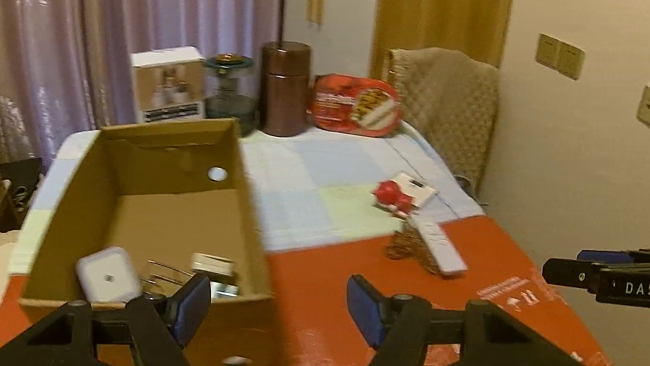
(1) how far is it the quilted cover at (448,103) to the small white box at (213,265)
Solution: approx 813mm
(2) Roughly how far is the white remote at (439,245) from the open cardboard box at (148,197) in the actual scene?
Solution: About 462mm, straight-line.
(3) Could you figure out which of the red tin and the quilted cover is farther away?
Solution: That would be the quilted cover.
(4) With the gripper opened to 60mm, will the red tin fit between the fingers? Yes or no?
Solution: No
(5) What's the distance between the red tin at (354,103) and the white rounded case at (107,279)?
Solution: Roughly 620mm in a straight line.
(6) Any idea how far the brown canister at (285,87) is from the white carton at (167,85)?
Solution: My estimate is 242mm.
